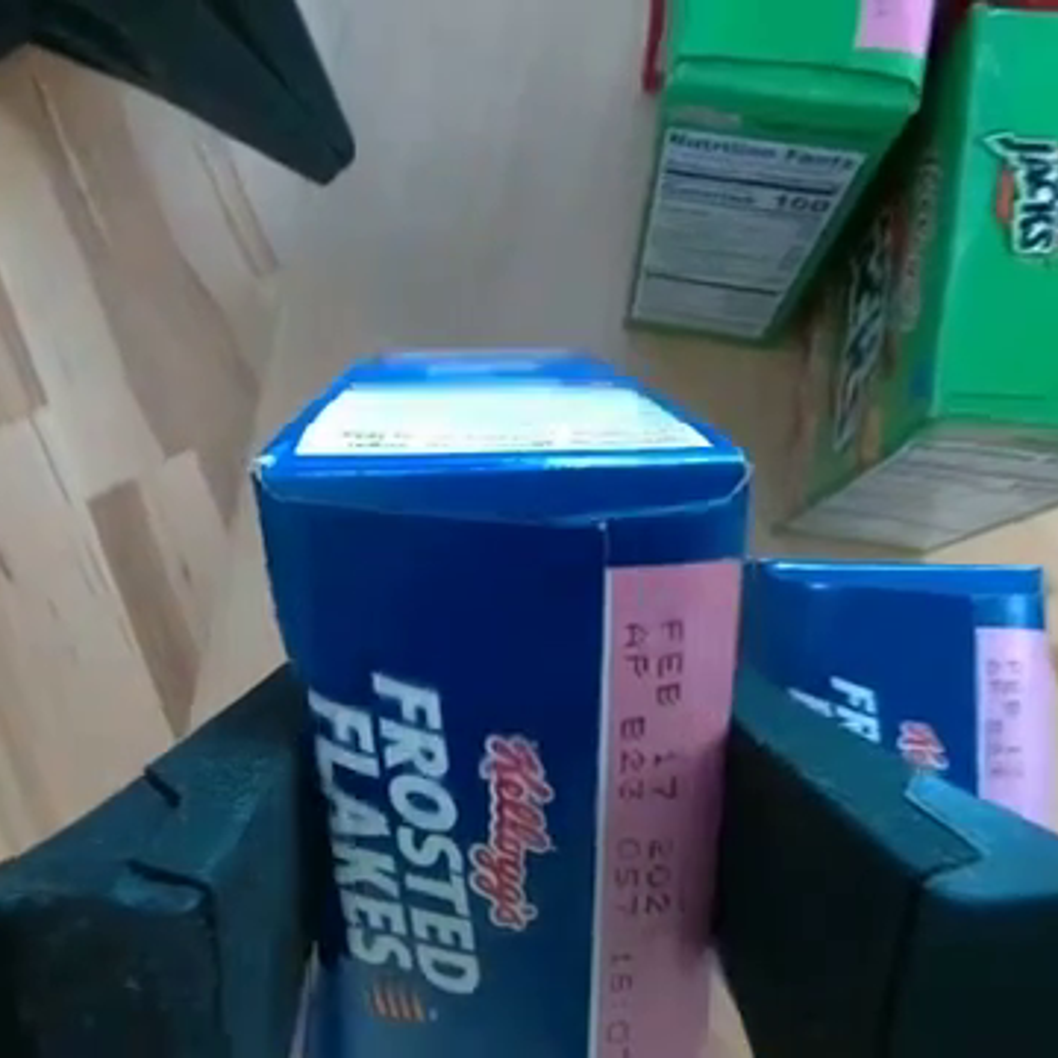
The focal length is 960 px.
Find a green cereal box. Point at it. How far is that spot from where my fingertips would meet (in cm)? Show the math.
Where the fingertips would meet: pixel (512, 694), depth ≈ 10.9 cm
Green cereal box: pixel (792, 74), depth ≈ 15.9 cm
Forward = object depth − fingertip depth = 15.9 − 10.9 = 5.0 cm
Right of the fingertips ≈ 5.2 cm
Down from the fingertips ≈ -9.5 cm
Straight-line distance = √(forward² + right² + down²) = √(5.0² + 5.2² + (-9.5)²) = 11.9 cm
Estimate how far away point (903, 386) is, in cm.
16.4
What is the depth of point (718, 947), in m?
0.093
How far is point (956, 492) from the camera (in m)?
0.192
